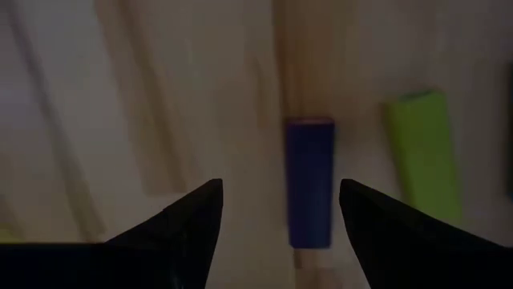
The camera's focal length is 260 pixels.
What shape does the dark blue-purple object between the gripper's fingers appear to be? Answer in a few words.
A narrow upright rectangle

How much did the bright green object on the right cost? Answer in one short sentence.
I can't tell its price from the photo.

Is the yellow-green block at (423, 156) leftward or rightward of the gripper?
Right.

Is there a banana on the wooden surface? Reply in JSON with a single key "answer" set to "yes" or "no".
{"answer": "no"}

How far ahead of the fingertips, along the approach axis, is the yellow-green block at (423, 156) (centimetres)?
2.2 cm.

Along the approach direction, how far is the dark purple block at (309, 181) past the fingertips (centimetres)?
3.2 cm.

